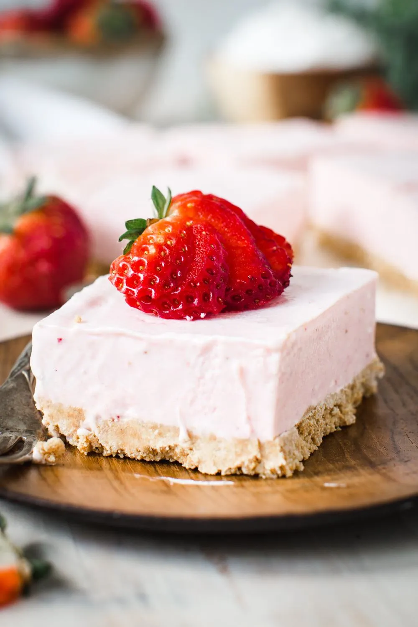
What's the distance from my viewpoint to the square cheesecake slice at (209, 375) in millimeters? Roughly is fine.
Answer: 296 mm
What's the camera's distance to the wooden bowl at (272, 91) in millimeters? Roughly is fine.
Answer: 746 mm
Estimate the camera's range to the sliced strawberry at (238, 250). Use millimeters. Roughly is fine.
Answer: 309 mm
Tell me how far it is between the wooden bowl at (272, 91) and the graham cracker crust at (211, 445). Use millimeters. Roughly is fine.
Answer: 474 mm
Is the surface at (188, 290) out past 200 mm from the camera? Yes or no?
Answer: yes
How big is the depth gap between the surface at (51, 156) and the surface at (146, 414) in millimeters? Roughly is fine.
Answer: 263 mm
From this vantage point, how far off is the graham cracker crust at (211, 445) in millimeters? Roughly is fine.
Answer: 298 mm
